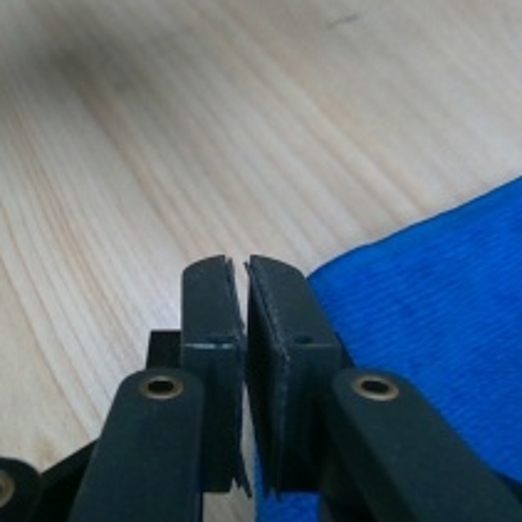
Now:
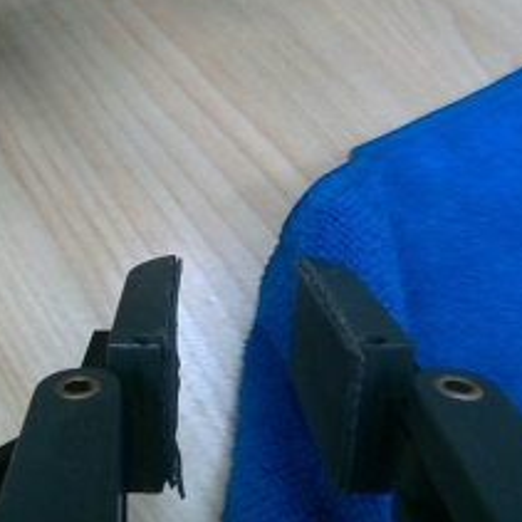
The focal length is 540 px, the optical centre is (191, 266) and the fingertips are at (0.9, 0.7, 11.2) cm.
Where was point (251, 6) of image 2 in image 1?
[366, 46]
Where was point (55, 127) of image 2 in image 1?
[186, 158]
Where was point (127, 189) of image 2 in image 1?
[258, 222]
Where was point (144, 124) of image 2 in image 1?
[270, 159]
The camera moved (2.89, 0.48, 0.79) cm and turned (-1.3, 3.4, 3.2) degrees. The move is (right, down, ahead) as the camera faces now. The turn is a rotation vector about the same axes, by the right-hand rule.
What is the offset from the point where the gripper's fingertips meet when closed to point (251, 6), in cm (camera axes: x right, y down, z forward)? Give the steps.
Match in image 1: (366, 46)
Lens distortion: small
Without the rotation = (366, 46) rotated by (1.3, -3.4, -3.2) degrees = (320, 27)
Disparity in x = 320 - 251 = 69 px
Pixels from centre = 320 - 191 = 129 px
Depth = (focal length × move right - pixels from centre × move ahead) / disparity = (540 × 2.89 - 129 × 0.79) / 69 = (1560.6 - 101.91) / 69 = 1458.69 / 69 = 21.1 cm
Right of the camera = (x - centre x) × depth / focal length = (251 - 191) × 21.1 / 540 = 2.3 cm
Down from the camera = (y - centre y) × depth / focal length = (6 - 266) × 21.1 / 540 = -10.2 cm
From the fingertips = (right, down, depth) - fingertips = (2.3, -10.2, 21.1) - (0.9, 0.7, 11.2) = (1.4, -10.9, 9.9) cm
Between the fingers? no
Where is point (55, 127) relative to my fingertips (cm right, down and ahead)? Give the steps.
Match in image 1: (186, 158)
Lens distortion: small
Without the rotation = (186, 158) rotated by (1.3, -3.4, -3.2) degrees = (147, 146)
Disparity in x = 147 - 55 = 92 px
Pixels from centre = 147 - 191 = -44 px
Depth = (focal length × move right - pixels from centre × move ahead) / disparity = (540 × 2.89 - (-44) × 0.79) / 92 = (1560.6 - (-34.76)) / 92 = 1595.36 / 92 = 17.3 cm
Right of the camera = (x - centre x) × depth / focal length = (55 - 191) × 17.3 / 540 = -4.4 cm
Down from the camera = (y - centre y) × depth / focal length = (127 - 266) × 17.3 / 540 = -4.5 cm
From the fingertips = (right, down, depth) - fingertips = (-4.4, -4.5, 17.3) - (0.9, 0.7, 11.2) = (-5.3, -5.2, 6.1) cm
Between the fingers? no
